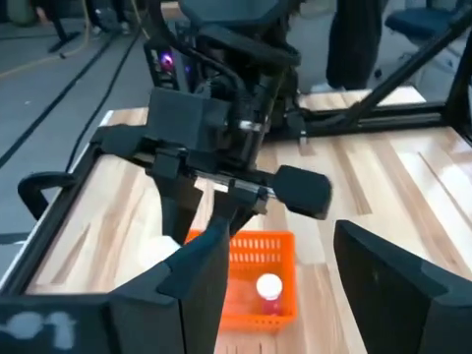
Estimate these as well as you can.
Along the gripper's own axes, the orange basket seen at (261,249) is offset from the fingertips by 0.5 centimetres to the left, 16.8 centimetres down and 25.7 centimetres forward.
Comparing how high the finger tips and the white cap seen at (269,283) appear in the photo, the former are higher.
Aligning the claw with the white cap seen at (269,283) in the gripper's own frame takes 0.4 centimetres to the right and 16.1 centimetres down.
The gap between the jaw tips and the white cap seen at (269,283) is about 24.1 centimetres.
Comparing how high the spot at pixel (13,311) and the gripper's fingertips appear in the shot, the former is lower.
